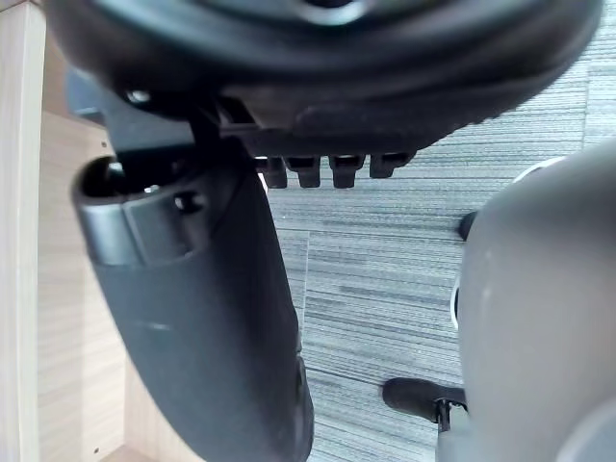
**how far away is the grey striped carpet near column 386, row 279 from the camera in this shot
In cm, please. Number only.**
60.3

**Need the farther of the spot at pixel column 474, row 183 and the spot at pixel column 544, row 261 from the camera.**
spot at pixel column 474, row 183

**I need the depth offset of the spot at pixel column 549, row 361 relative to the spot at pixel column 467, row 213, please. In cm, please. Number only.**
-44.4

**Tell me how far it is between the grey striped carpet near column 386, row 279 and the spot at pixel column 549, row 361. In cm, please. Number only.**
50.5

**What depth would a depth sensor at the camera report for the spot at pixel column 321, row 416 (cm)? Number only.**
65.9

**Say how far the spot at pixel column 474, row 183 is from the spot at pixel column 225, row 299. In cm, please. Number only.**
58.5

